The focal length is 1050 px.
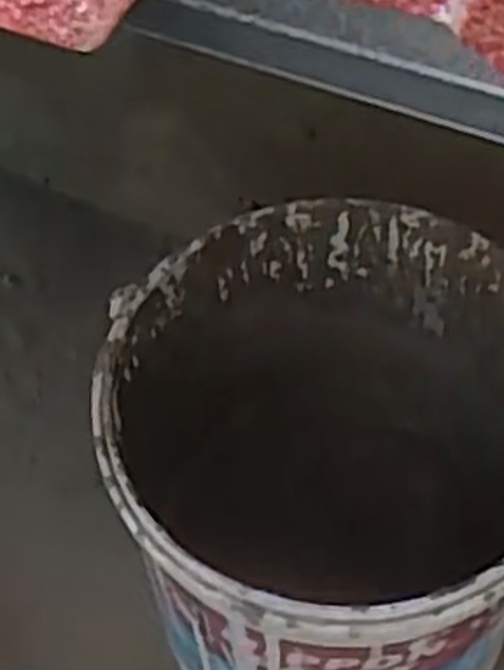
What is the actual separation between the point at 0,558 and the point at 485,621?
0.277 m

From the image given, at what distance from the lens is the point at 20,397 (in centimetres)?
60.6

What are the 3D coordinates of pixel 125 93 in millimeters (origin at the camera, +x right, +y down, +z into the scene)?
(-65, -123, 541)

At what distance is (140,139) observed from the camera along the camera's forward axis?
582 millimetres

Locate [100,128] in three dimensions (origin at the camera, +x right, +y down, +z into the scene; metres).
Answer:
(-0.084, -0.113, 0.584)

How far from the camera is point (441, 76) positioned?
15.8 cm

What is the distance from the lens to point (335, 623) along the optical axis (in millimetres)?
333

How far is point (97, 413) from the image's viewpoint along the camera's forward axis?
37.9cm

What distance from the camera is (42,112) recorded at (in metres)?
0.591

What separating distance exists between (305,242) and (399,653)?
6.86 inches

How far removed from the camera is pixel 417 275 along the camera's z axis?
0.451 m

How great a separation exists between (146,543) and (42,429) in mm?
241

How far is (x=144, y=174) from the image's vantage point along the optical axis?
24.42 inches

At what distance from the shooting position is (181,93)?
526 millimetres

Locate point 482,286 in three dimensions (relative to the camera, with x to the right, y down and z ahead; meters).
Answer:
(0.095, -0.020, 0.433)

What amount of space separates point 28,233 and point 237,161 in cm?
14.9
